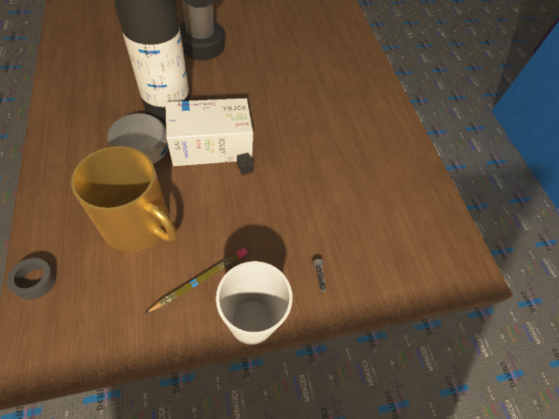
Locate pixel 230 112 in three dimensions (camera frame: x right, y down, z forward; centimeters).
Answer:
(-7.4, -14.7, 57.9)

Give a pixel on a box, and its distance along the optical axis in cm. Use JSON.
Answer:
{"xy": [208, 131], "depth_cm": 55.6}

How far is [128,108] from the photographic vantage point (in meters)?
0.65

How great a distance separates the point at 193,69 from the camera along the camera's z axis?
2.350 ft

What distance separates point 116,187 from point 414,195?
0.45m

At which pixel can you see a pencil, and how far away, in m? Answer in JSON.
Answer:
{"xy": [198, 279], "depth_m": 0.498}

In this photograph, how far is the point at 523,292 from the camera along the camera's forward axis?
139.0cm

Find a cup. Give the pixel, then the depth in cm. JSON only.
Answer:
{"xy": [253, 300], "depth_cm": 49.2}

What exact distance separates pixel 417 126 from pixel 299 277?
1.226 feet

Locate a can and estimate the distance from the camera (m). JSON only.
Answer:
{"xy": [140, 135], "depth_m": 0.579}

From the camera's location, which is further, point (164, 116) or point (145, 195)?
point (164, 116)

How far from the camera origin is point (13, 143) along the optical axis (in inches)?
60.57

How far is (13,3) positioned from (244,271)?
232.0cm

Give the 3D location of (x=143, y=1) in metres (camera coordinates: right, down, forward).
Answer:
(-0.165, -0.254, 0.472)

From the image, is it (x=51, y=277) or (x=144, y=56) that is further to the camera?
(x=144, y=56)

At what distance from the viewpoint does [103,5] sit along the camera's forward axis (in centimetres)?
79.0

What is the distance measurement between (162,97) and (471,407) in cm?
124.6

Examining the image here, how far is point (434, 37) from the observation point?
217.8 cm

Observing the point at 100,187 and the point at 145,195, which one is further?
the point at 100,187

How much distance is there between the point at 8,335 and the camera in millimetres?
453

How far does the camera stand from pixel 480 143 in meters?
1.77
